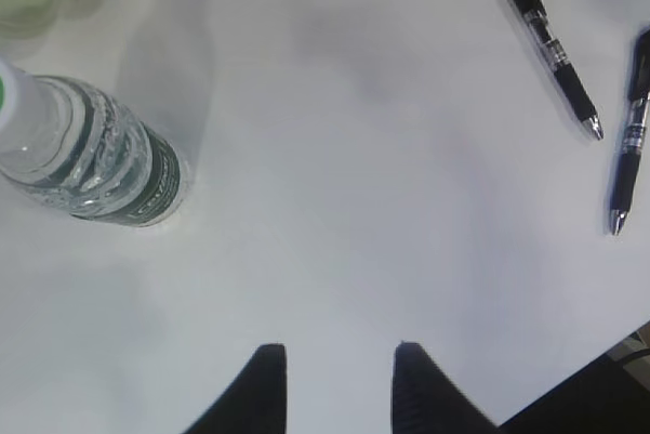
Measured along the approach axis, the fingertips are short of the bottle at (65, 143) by 11.6 centimetres.
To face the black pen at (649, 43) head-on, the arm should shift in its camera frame up.
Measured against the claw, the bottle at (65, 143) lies left.
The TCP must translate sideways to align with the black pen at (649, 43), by 20.8 centimetres right.
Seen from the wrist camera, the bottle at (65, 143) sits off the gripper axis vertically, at 3.2 centimetres up.
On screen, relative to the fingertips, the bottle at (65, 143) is higher.
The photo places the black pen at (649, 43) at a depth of 35.7 centimetres.
